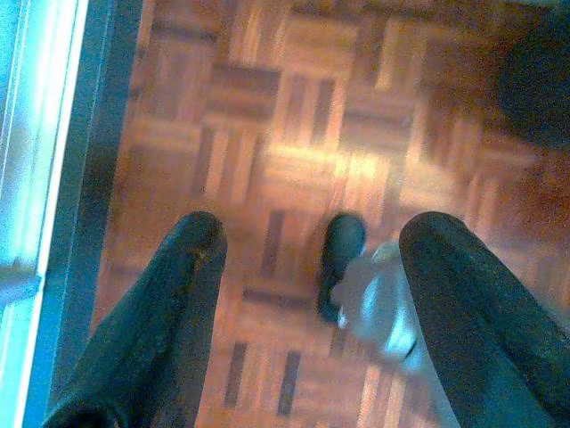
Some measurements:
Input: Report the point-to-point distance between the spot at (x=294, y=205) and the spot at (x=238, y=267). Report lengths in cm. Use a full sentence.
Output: From the spot at (x=294, y=205) to the spot at (x=238, y=267) it is 14.9 cm.
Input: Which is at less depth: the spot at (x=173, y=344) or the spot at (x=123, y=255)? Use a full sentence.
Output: Checking the spot at (x=173, y=344) against the spot at (x=123, y=255), the one with less depth is the spot at (x=173, y=344).
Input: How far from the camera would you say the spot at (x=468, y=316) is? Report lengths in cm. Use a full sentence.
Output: The range from the camera to the spot at (x=468, y=316) is 6.9 cm.
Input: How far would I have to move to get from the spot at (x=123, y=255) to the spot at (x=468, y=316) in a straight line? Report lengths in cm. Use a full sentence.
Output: The vector from the spot at (x=123, y=255) to the spot at (x=468, y=316) has a length of 65.7 cm.
